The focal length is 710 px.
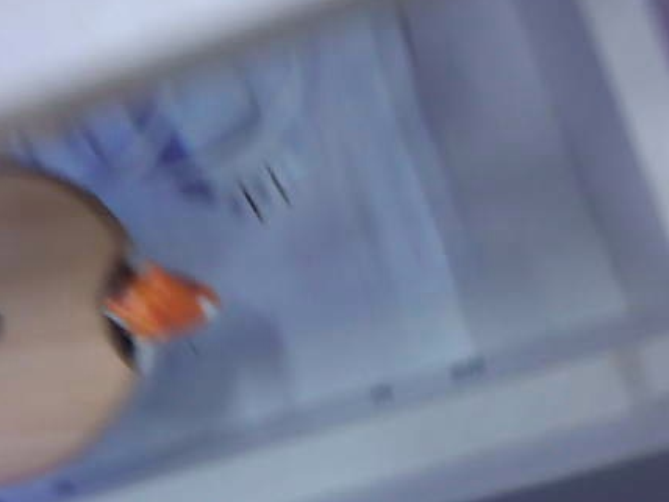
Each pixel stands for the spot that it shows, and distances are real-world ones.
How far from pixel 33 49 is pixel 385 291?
17.6cm

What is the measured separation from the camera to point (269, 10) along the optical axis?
140mm

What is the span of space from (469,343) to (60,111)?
192 mm

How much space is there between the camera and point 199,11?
141 mm

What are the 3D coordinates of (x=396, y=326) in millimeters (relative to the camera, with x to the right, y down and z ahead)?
(24, 30, 285)

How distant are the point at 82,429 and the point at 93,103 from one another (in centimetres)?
12.2

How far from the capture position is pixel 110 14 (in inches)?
5.63

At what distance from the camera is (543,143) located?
295mm

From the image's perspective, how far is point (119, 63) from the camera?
0.465 ft

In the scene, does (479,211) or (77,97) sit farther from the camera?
(479,211)

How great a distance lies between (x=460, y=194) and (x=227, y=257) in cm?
9.8

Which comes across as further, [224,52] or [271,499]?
[271,499]

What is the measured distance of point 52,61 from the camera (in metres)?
0.143

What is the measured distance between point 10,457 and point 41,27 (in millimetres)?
145

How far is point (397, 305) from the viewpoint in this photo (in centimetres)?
28.7

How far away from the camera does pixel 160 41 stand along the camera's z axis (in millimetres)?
141

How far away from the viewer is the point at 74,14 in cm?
14.4

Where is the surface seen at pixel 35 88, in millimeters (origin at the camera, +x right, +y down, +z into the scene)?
(-62, -34, 143)

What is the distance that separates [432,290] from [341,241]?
0.041m

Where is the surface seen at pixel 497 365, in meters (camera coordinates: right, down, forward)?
(0.063, 0.044, 0.284)
